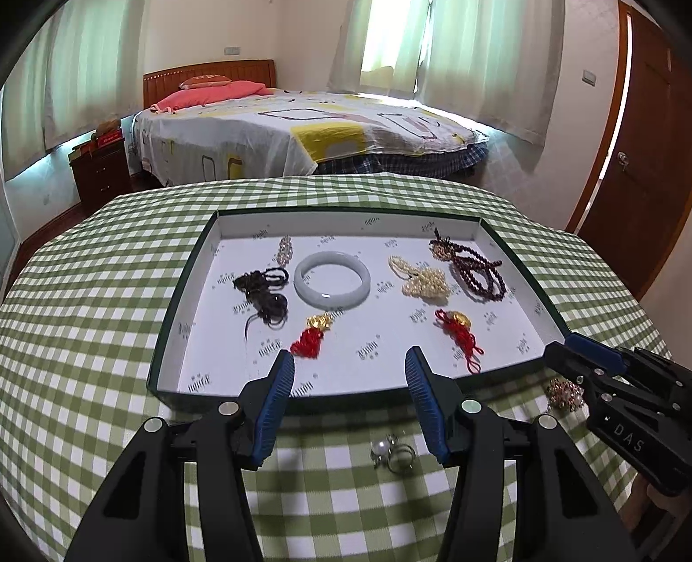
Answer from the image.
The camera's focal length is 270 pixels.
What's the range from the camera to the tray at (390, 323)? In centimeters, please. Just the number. 21.9
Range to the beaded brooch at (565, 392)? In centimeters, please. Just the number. 16.0
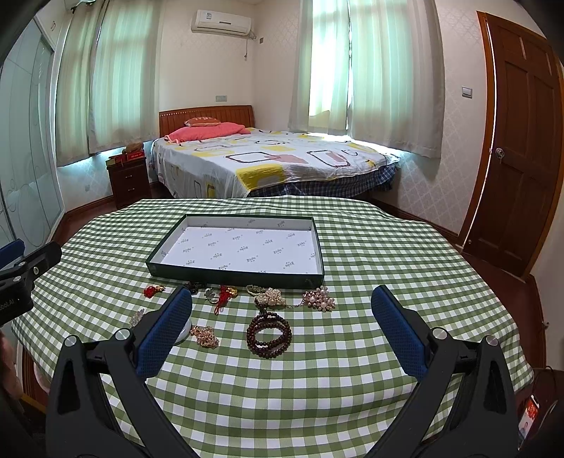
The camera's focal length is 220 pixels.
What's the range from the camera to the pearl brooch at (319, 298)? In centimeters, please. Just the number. 32.8
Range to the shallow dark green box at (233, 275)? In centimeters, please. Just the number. 35.1
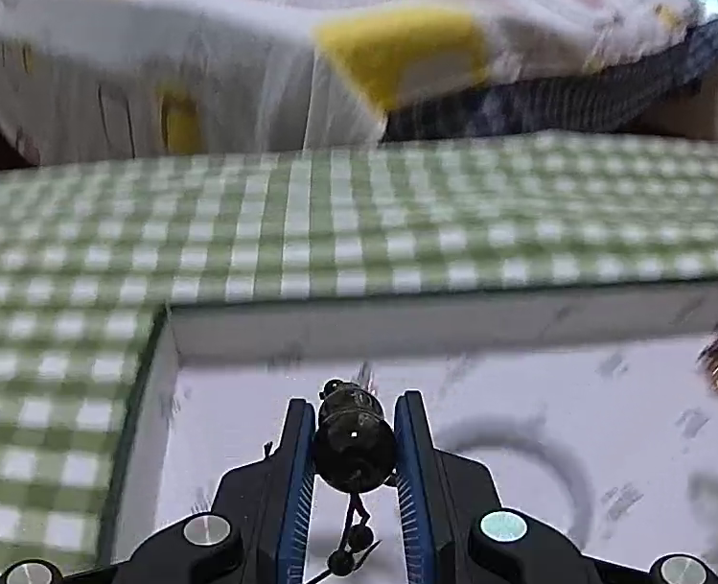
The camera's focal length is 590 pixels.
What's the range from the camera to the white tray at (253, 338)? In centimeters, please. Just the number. 24.7
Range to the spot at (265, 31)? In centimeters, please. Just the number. 49.5
